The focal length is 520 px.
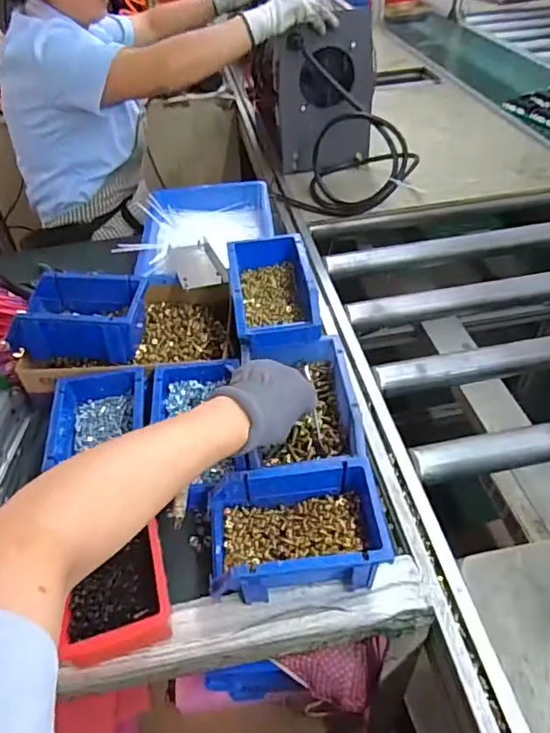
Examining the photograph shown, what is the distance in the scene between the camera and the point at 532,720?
0.431m

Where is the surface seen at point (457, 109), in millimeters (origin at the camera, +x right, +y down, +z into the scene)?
(482, -680, 1375)

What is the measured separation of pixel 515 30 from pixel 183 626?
240.4 cm

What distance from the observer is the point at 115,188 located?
121.8 centimetres

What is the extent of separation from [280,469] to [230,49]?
0.843 metres

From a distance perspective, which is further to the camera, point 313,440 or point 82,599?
point 313,440

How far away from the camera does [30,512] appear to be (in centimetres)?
28.8

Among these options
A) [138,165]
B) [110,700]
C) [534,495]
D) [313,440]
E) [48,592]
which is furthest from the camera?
[138,165]

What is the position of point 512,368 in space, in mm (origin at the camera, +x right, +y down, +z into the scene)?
(341, 3, 744)

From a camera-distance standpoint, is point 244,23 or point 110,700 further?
point 244,23

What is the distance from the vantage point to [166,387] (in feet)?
2.004

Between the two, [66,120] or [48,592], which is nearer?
[48,592]

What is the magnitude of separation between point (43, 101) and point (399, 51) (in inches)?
51.14

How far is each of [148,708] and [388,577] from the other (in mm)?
467

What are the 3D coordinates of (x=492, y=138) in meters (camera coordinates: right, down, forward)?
(0.529, -0.554, 1.262)

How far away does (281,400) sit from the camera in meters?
0.492

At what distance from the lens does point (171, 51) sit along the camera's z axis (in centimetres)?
93.4

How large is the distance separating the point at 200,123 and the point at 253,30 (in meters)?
0.713

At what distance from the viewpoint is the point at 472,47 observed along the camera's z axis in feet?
6.346

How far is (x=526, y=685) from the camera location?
0.446m

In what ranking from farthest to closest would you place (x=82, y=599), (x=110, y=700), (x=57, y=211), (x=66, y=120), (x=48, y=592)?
(x=57, y=211) → (x=66, y=120) → (x=110, y=700) → (x=82, y=599) → (x=48, y=592)

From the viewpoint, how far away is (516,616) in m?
0.484

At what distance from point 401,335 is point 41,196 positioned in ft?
2.849
